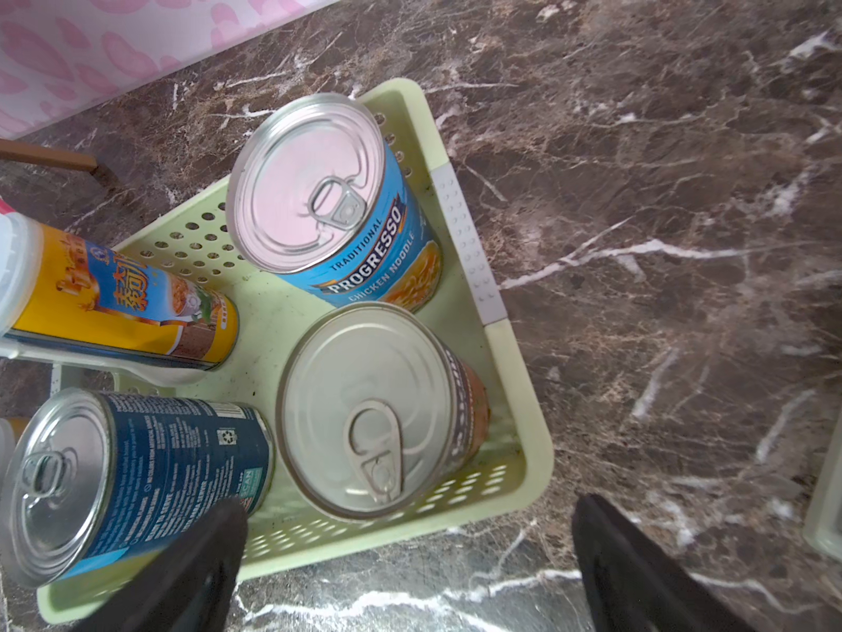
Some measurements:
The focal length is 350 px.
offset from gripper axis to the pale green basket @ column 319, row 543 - left by 3.9 cm / down by 6.7 cm
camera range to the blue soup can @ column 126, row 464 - 17.2 cm
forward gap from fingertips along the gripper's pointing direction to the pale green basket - 3.6 cm
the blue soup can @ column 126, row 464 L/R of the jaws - left
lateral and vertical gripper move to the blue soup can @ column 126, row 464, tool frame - left by 13.7 cm / down by 4.9 cm
